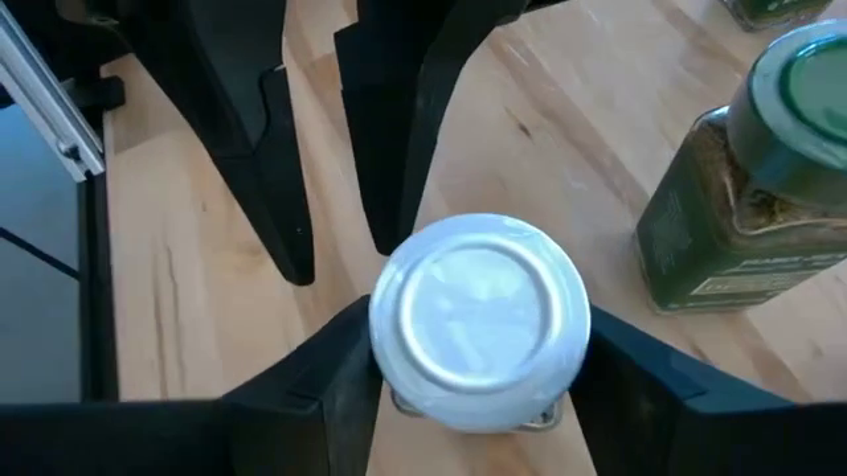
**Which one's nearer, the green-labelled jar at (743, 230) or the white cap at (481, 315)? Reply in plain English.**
The white cap is closest.

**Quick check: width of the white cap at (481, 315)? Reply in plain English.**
The white cap at (481, 315): about 1.7 inches.

